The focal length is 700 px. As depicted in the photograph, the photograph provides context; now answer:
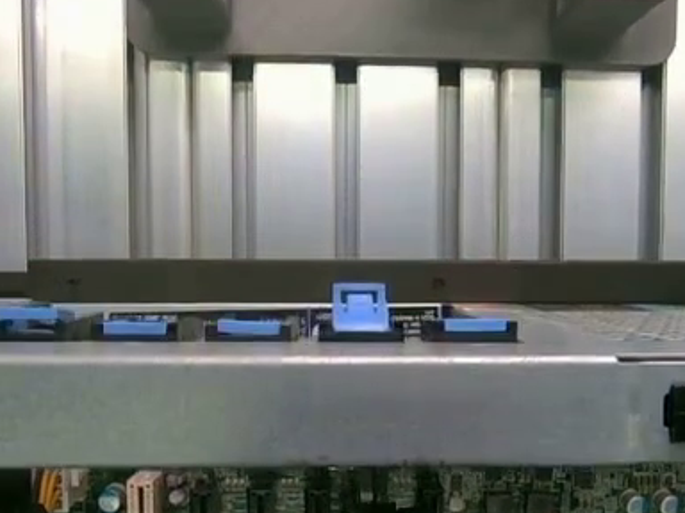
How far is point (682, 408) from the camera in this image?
0.10 meters

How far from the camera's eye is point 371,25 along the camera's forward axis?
0.27m

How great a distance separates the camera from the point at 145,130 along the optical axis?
0.28 meters

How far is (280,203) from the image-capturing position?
0.28 metres

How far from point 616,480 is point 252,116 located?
0.640 ft

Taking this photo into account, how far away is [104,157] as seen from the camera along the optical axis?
0.903ft

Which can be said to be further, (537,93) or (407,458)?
(537,93)

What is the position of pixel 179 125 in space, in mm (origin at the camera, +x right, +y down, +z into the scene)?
(-63, -50, 277)

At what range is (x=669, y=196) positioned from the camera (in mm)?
275

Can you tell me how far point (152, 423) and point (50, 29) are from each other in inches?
8.69

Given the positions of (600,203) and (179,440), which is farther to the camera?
(600,203)

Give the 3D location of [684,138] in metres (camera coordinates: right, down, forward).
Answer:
(0.135, -0.047, 0.275)

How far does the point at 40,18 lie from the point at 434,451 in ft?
0.81

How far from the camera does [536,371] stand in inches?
4.09

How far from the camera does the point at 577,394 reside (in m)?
0.10

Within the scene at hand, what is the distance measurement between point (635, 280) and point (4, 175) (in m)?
0.24

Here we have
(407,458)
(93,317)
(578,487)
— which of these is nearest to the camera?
(407,458)

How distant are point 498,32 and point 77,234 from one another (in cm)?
17.9

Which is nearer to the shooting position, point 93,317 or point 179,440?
point 179,440

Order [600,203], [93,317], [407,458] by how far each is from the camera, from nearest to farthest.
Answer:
[407,458], [93,317], [600,203]

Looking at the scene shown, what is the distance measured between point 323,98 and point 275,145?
0.03 m

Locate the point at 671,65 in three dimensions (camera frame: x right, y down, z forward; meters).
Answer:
(0.129, -0.075, 0.276)

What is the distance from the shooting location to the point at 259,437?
0.340ft
